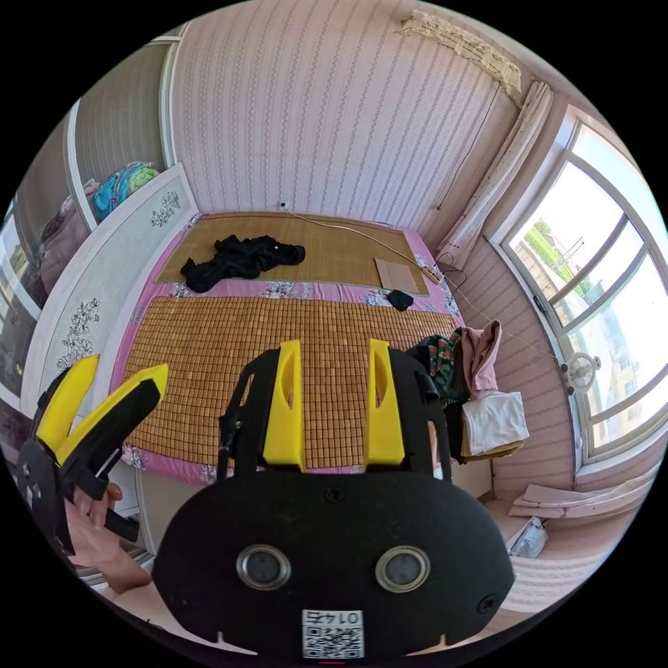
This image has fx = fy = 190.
am i right that point column 423, row 248 is further from camera than point column 222, row 255

yes

what's the gap in depth from point column 452, row 358 to point column 425, row 303

0.42 m

So which is further, point column 242, row 187 or point column 226, row 367?

point column 242, row 187

What's the straight distance from point column 423, row 248 over to point column 425, row 303?

0.76 m

